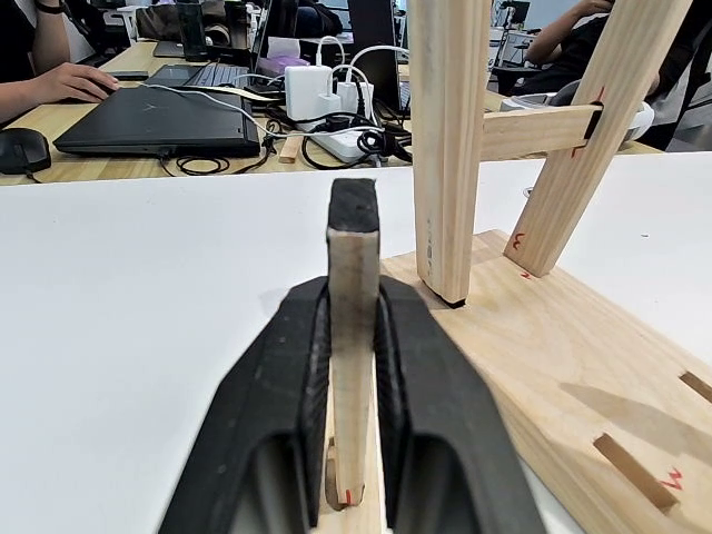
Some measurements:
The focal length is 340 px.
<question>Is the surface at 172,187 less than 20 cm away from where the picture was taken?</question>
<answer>No</answer>
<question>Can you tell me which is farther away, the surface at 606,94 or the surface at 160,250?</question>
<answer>The surface at 160,250</answer>
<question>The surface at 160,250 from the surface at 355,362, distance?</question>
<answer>28.3 cm</answer>
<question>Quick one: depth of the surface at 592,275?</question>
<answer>32.2 cm</answer>
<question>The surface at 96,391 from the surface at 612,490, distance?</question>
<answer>27.3 cm</answer>
